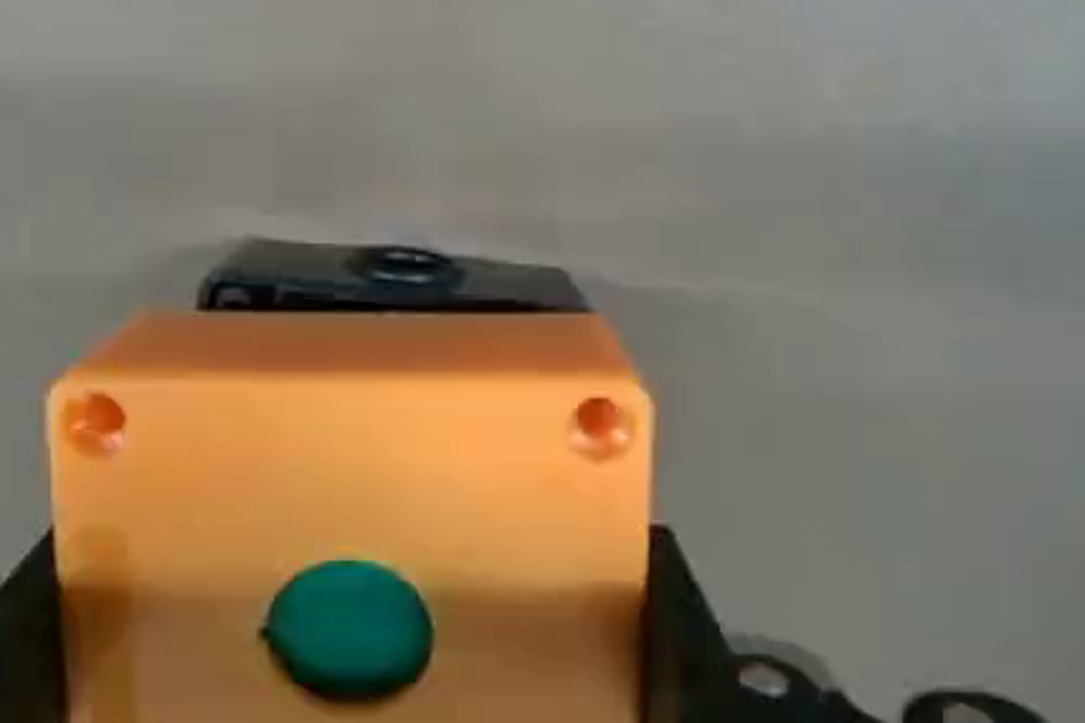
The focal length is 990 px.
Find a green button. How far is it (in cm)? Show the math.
Position in the image: (346, 630)
Endpoints: (259, 630), (432, 630)
Span in the image = 432 - 259 = 173 px
Real span ≈ 2.2 cm
Distance = focal length · real span / span in the image = 990 · 2.2 / 173 = 12.6 cm
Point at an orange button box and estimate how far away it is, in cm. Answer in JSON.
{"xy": [346, 457], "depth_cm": 12.2}
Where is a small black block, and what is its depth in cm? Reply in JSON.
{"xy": [394, 277], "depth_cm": 18.4}
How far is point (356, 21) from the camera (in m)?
0.19
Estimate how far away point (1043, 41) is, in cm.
19.1
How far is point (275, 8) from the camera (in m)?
0.19
